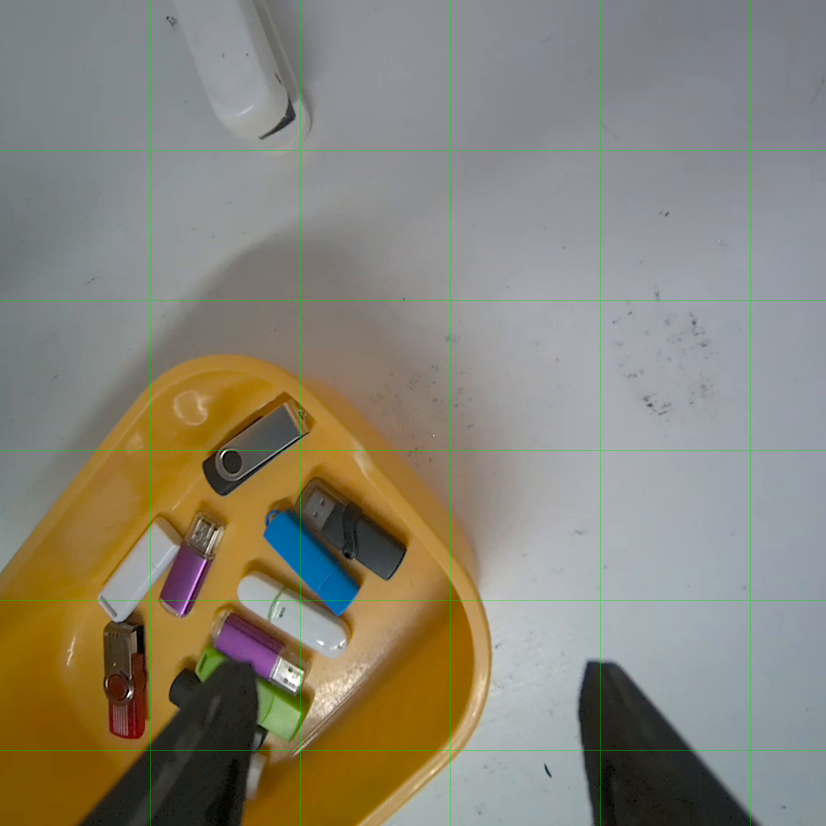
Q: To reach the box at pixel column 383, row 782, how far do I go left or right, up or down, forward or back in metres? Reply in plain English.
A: In the end effector's own frame, reaching the box at pixel column 383, row 782 takes a move of 0.007 m to the left, 0.124 m down and 0.055 m forward.
